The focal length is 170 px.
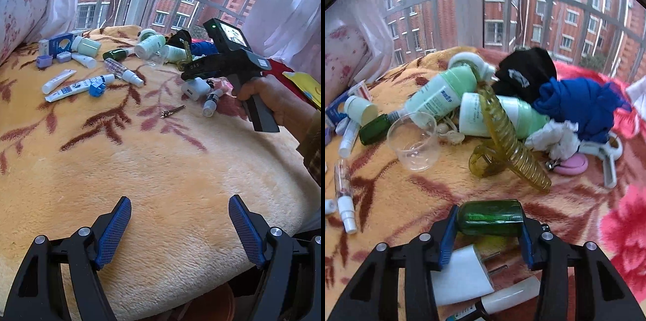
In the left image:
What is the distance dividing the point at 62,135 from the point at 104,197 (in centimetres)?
9.9

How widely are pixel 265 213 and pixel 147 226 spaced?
12.4cm

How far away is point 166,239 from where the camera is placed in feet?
0.39

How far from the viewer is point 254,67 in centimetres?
18.1

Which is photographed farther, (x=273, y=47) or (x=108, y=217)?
(x=273, y=47)

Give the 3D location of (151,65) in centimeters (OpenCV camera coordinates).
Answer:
(-2.5, -21.9, 34.1)

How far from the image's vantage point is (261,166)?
0.19 metres

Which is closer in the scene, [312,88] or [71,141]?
[71,141]

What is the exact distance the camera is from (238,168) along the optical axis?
0.602ft

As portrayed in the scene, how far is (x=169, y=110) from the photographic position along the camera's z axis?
10.01 inches

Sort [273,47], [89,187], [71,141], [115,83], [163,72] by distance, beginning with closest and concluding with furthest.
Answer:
[89,187] < [71,141] < [115,83] < [163,72] < [273,47]

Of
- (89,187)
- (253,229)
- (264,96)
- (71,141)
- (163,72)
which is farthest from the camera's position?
(163,72)

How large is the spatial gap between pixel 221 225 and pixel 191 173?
59 millimetres

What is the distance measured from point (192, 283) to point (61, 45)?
469 mm

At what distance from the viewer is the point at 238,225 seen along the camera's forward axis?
0.09m

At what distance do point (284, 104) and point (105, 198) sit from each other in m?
0.26

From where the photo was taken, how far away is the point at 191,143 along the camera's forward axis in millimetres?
203

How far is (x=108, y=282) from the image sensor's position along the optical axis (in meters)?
0.09

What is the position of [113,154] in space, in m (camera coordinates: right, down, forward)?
(-0.049, -0.006, 0.167)

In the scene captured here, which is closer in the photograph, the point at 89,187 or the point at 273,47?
the point at 89,187

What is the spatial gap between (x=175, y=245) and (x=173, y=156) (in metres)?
0.10

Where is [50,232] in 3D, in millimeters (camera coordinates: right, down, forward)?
(-86, 54, 99)

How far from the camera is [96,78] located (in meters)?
0.23
